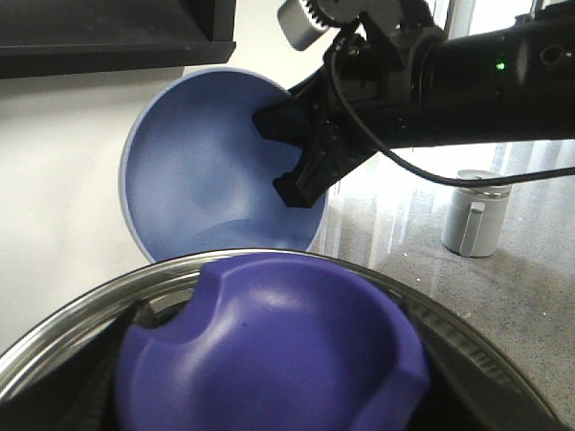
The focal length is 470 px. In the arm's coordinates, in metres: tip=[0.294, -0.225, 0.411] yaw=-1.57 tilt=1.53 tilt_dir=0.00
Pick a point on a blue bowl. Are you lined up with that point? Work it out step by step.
Blue bowl: pixel (288, 354)
Going straight down, the gripper lands at: (269, 336)
Gap right in the picture ≈ 0.003 m
Gap up in the picture ≈ -0.023 m
Picture right, in the arm's axes = (cos(yaw), sin(yaw)) = (cos(-1.57), sin(-1.57)) = (0.001, -1.000)
Picture up, in the arm's axes = (-sin(yaw), cos(yaw)) = (1.000, 0.001)
Move = gap right × picture right + gap up × picture up = 0.003 × (0.001, -1.000) + (-0.023) × (1.000, 0.001) = (-0.023, -0.003) m
Goal = tip + move = (0.294, -0.225) + (-0.023, -0.003) = (0.271, -0.228) m
Distance to move = √((-0.023)² + (-0.003)²) = 0.023 m
Lined up (within 0.02 m)? 0.023 ≥ 0.02, so no
